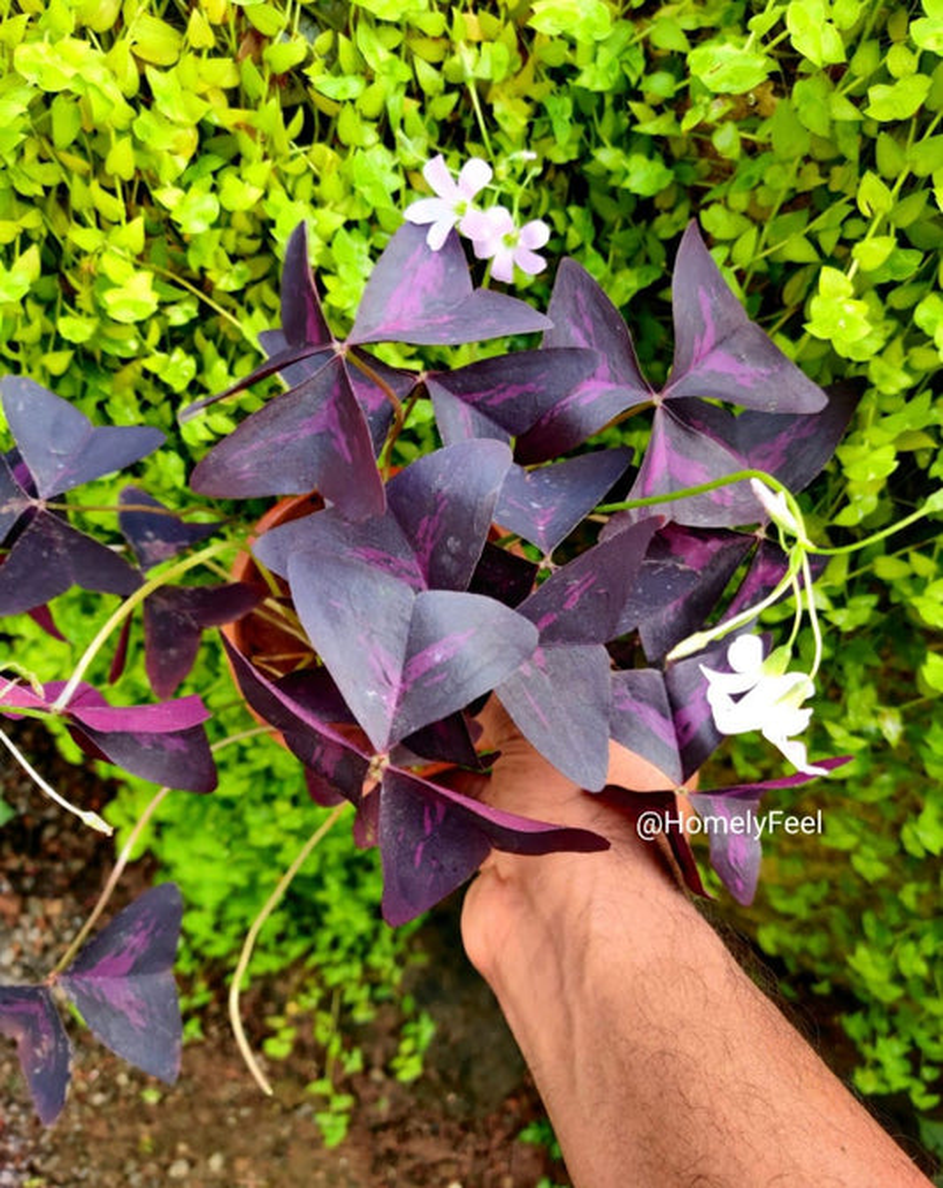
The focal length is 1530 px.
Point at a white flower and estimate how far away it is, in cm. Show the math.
Pixel: (761, 700)
Endpoints: (728, 649), (825, 773)
Apparent size = √((825 - 728)² + (773 - 649)²) = 157 px
Actual size ≈ 4.3 cm
Depth = focal length · actual size / apparent size = 1530 · 4.3 / 157 = 41.9 cm
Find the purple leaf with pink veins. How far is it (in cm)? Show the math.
Pixel: (575, 656)
Endpoints: (551, 762), (604, 543)
Apparent size = √((604 - 551)² + (762 - 543)²) = 225 px
Actual size ≈ 6.4 cm
Depth = focal length · actual size / apparent size = 1530 · 6.4 / 225 = 43.5 cm
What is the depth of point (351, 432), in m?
0.430
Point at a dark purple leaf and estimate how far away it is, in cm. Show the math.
Pixel: (404, 642)
Endpoints: (294, 600), (503, 677)
Apparent size = √((503 - 294)² + (677 - 600)²) = 223 px
Actual size ≈ 6.1 cm
Depth = focal length · actual size / apparent size = 1530 · 6.1 / 223 = 41.9 cm
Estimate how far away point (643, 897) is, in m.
0.508
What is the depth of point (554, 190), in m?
0.558
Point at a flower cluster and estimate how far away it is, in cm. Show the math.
Pixel: (478, 220)
Endpoints: (423, 175), (544, 267)
Apparent size = √((544 - 423)² + (267 - 175)²) = 152 px
Actual size ≈ 4.8 cm
Depth = focal length · actual size / apparent size = 1530 · 4.8 / 152 = 48.3 cm
